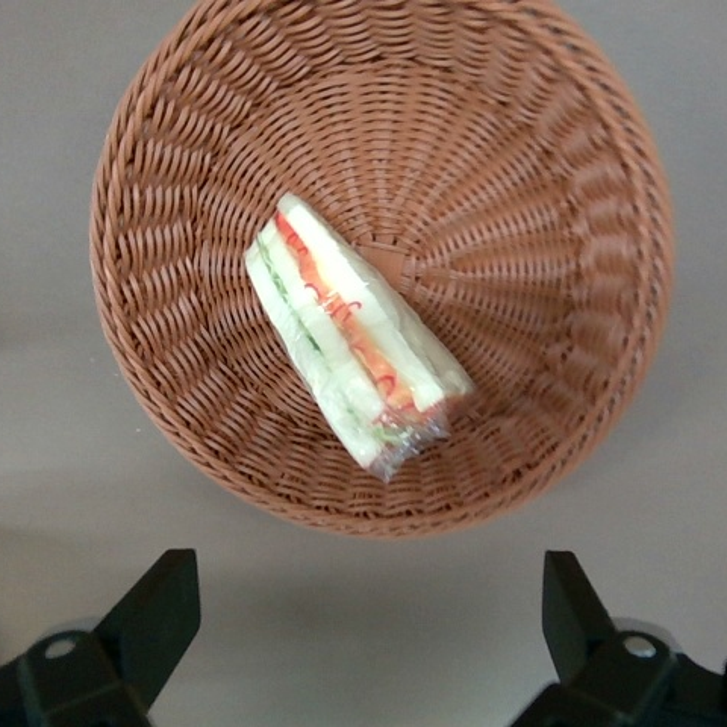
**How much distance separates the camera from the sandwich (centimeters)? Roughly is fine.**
26

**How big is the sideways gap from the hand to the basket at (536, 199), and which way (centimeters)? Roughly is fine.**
right by 8

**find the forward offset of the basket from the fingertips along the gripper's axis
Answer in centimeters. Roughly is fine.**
18

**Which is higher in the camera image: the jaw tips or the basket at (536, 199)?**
the basket at (536, 199)

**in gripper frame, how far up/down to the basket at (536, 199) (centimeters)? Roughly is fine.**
up by 12

